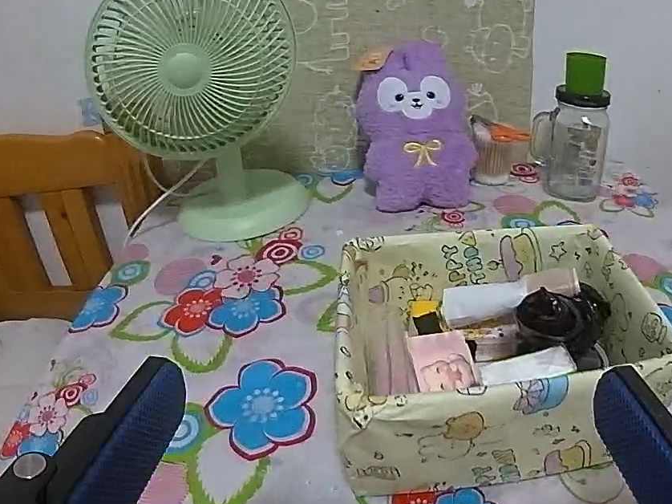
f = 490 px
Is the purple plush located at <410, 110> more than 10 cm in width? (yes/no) yes
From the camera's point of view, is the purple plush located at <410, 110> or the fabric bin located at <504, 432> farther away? the purple plush
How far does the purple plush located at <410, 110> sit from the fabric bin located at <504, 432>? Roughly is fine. 43 cm
